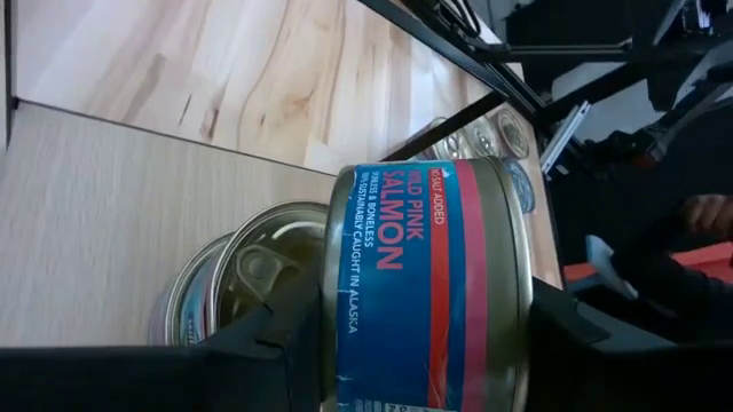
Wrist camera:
> Which is at a greater distance from the camera, the spot at pixel (128, 153) or the pink salmon tin seen at (430, 280)?
the spot at pixel (128, 153)
> Which is at a greater distance from the camera, the spot at pixel (404, 98) or the spot at pixel (102, 381)?
the spot at pixel (404, 98)
> Which is at a greater distance from the camera, the spot at pixel (24, 52) or the spot at pixel (379, 71)?
the spot at pixel (379, 71)
> Which is at a greater distance from the camera, the spot at pixel (87, 142) or the spot at pixel (266, 55)?
the spot at pixel (266, 55)
